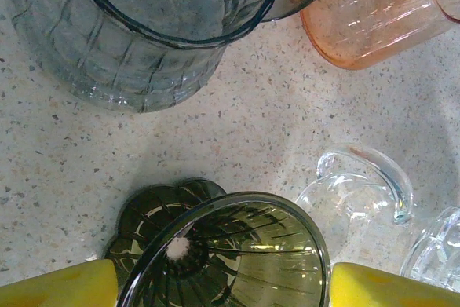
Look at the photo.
> Along the approach direction, how far must the gripper still advance to reach the olive-green dripper @ (225, 275)? (in inches) Use a full sentence.
The gripper's remaining advance to be level with the olive-green dripper @ (225, 275) is 2.8 inches.
> Verify: TCP axis passes within 1.2 inches of the olive-green dripper @ (225, 275). True or false?
False.
